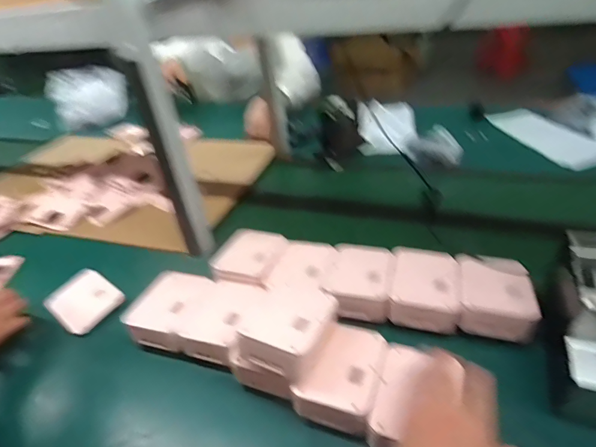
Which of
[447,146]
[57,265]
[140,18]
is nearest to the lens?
[140,18]

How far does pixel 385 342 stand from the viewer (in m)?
0.54

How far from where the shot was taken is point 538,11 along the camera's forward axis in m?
0.67

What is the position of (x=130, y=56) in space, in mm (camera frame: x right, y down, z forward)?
(-242, -241, 564)

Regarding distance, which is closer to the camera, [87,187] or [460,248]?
[460,248]

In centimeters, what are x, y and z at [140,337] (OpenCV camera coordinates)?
(-24.6, 17.8, 60.9)

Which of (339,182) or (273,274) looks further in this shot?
(339,182)

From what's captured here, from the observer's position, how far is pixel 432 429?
0.36 m

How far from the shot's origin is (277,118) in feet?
3.50

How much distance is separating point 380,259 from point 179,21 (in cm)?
47.4

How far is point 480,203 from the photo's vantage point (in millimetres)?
1062

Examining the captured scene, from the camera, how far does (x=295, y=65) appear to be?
1297mm

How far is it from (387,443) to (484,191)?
2.615 ft

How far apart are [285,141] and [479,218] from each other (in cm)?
55.7

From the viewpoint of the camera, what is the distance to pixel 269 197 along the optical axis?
96.0 centimetres

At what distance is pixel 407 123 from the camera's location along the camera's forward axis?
1.21 metres

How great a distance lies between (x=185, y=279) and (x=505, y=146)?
2.877ft

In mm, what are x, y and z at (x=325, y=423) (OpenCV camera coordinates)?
(34, 247, 480)

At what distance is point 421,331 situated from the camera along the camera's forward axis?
0.58 metres

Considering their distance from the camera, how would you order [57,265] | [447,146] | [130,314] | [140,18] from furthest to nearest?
[447,146]
[57,265]
[130,314]
[140,18]

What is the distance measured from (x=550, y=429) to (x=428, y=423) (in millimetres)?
228

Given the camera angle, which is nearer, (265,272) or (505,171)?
(265,272)

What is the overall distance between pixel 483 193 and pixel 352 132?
1.262 ft
